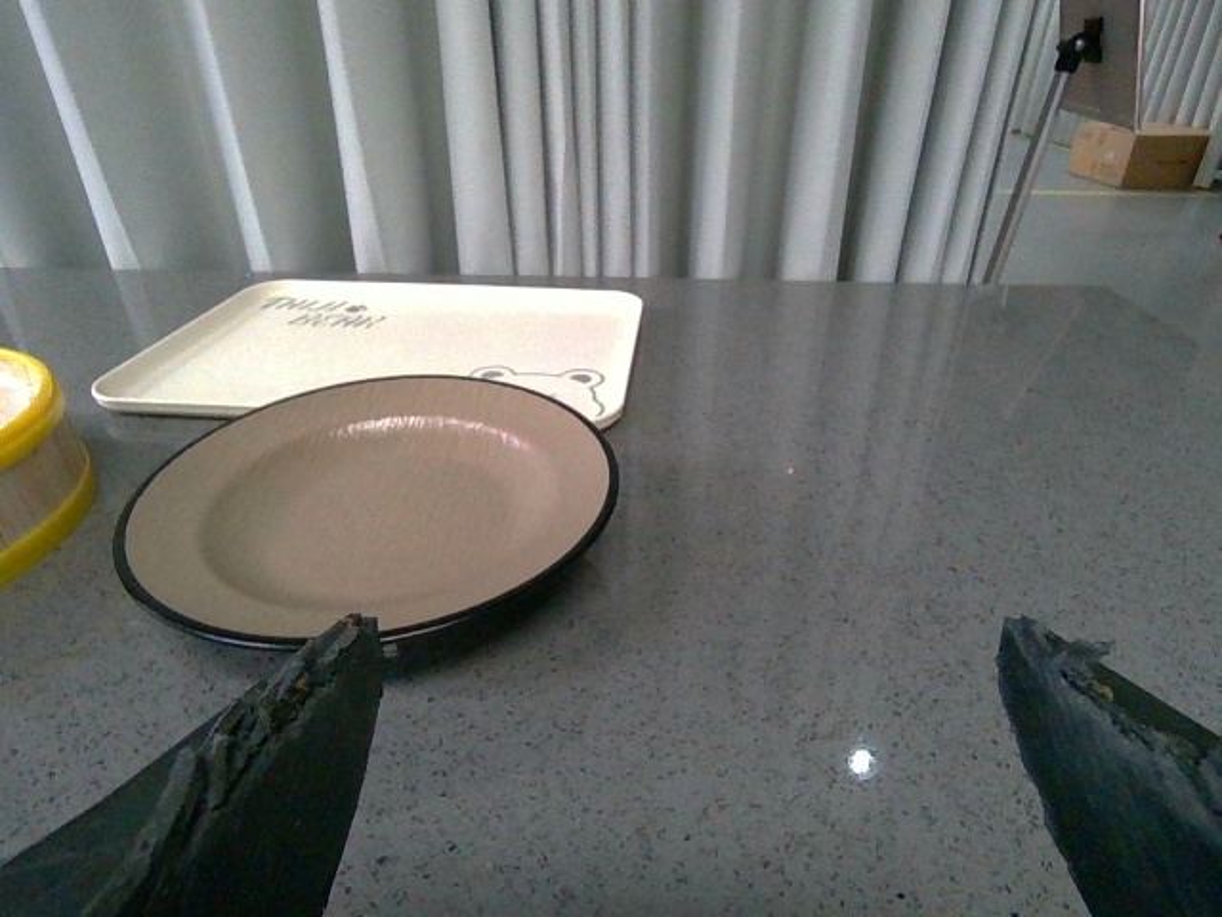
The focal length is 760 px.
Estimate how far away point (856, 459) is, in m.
0.465
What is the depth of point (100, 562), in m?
0.375
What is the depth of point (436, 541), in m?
0.363
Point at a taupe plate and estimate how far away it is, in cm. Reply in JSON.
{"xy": [405, 501], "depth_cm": 39.0}
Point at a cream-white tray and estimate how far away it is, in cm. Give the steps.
Location: (281, 339)
Edges: (155, 345), (630, 358)
Size in the image = sqrt((630 - 155)**2 + (358 - 345)**2) = 475 px
True size ~ 37.2 cm
Distance from the camera = focal length * true size / size in the image = 760 * 37.2 / 475 = 59.5 cm
